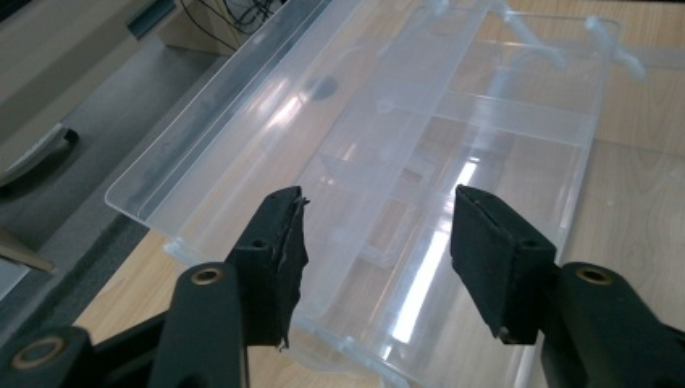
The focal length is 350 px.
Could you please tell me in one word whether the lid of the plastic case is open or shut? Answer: Open
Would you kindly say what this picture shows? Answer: It shows a transparent plastic compartment case on a wood-grain surface, seen between the two black fingers of a gripper.
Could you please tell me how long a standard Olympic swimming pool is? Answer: 50 metres
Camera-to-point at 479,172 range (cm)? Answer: Judging by eye, the point at 479,172 is 36 cm from the camera.
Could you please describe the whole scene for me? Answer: A clear plastic case with divided compartments rests on a light wood-grain surface, with its transparent lid swung back. Two black gripper fingers reach in from the bottom of the view. Off to the left, there is a grey floor, with some dark cables near the top.
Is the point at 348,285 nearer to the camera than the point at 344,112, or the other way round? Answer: Between the point at 344,112 and the point at 348,285, the lens is nearest to the point at 348,285.
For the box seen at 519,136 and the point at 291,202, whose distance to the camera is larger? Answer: Depth comparison of the box seen at 519,136 and the point at 291,202: the farther is the box seen at 519,136.
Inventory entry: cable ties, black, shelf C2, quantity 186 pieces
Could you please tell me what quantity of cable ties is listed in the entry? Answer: 186 pieces
